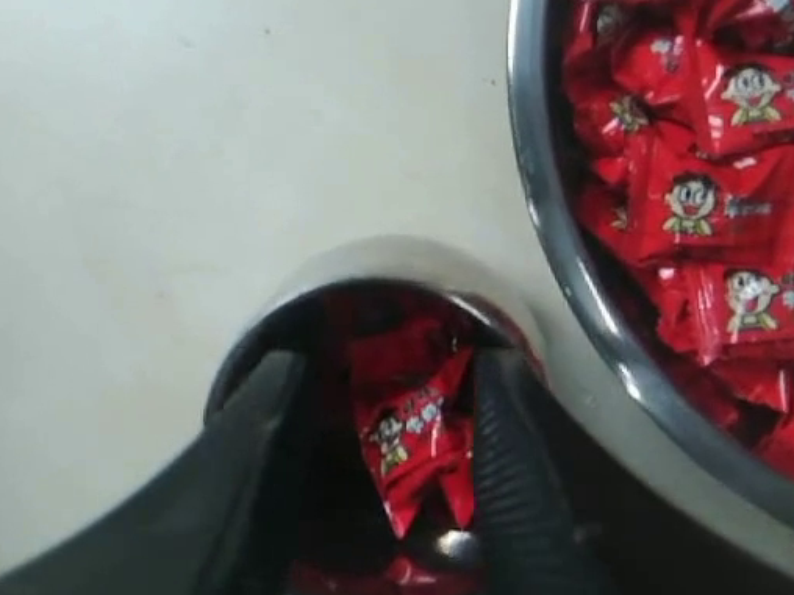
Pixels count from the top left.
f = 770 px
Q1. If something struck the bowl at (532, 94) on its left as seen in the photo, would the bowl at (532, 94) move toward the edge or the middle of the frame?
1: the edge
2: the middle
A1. 1

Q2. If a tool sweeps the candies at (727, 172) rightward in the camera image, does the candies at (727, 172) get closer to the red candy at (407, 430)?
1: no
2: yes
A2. 1

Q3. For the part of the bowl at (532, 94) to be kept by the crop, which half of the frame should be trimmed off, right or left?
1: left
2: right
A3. 1

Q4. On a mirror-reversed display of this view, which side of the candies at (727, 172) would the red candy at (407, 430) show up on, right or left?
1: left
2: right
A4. 2

